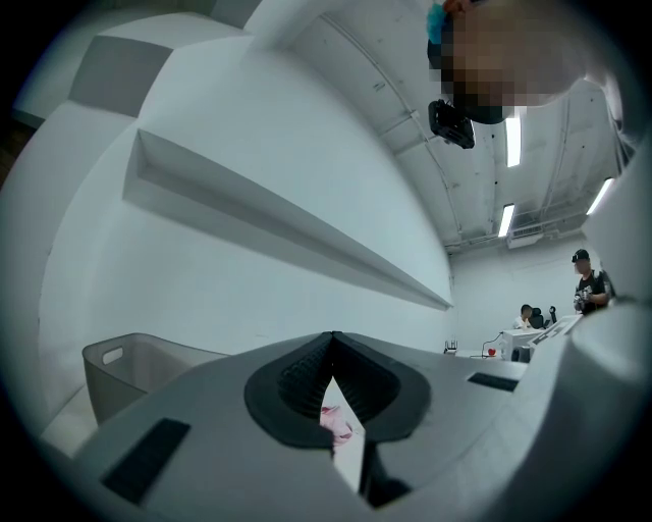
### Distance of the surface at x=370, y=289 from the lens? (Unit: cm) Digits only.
96.4

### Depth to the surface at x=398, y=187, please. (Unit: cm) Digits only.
134.8

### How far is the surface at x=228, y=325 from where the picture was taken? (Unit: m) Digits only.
0.412

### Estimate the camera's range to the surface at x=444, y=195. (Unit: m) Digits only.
2.038

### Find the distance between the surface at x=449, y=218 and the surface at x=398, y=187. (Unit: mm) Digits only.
2072

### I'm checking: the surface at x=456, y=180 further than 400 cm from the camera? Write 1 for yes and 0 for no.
0

